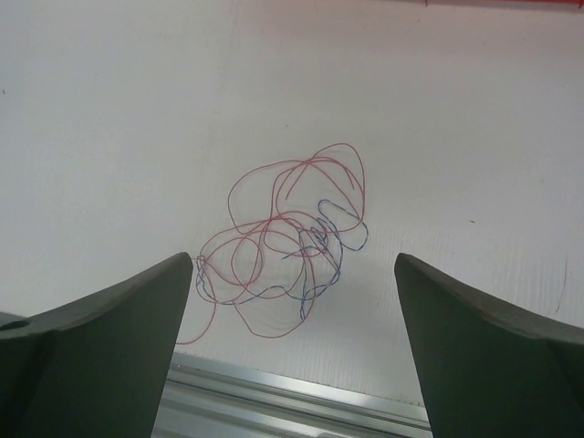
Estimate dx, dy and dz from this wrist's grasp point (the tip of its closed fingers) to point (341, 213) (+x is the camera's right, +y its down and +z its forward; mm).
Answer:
(51, -28, 217)

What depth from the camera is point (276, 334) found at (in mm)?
363

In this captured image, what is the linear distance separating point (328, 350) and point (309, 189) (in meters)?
0.165

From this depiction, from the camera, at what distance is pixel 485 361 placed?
3.14 inches

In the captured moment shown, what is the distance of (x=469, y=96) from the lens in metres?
0.359

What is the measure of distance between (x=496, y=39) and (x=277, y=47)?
0.756 feet

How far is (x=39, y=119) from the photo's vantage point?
0.444 metres

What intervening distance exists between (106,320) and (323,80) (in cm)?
36.1

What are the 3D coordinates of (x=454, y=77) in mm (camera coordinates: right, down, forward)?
(167, -151, 364)

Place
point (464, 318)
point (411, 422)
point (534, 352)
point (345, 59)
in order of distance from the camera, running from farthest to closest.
point (345, 59) > point (411, 422) > point (464, 318) > point (534, 352)

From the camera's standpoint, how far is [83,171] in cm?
42.4

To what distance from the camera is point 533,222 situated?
1.098 feet

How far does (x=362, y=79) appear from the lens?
1.248 ft

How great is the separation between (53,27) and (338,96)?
38.7 centimetres

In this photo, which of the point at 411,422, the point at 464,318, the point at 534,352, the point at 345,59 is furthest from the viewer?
the point at 345,59

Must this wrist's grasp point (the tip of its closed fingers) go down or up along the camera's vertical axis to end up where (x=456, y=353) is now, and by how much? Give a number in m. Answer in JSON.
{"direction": "down", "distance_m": 0.017}

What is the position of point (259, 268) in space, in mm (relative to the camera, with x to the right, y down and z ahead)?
(-35, 47, 374)

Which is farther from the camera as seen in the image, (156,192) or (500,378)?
(156,192)

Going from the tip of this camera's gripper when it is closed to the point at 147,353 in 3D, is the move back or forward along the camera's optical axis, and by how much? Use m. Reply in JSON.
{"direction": "back", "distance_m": 0.042}

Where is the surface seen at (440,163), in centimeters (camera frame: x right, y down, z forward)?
(14.8, -6.0, 35.6)

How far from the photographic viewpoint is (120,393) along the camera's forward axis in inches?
3.64

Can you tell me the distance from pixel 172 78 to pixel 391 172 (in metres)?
0.278

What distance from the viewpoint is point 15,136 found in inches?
17.60

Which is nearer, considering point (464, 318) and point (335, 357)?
point (464, 318)

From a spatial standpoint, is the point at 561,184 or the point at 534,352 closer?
the point at 534,352

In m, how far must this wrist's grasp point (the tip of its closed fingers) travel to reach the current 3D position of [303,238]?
0.221

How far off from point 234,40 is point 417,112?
0.224 m
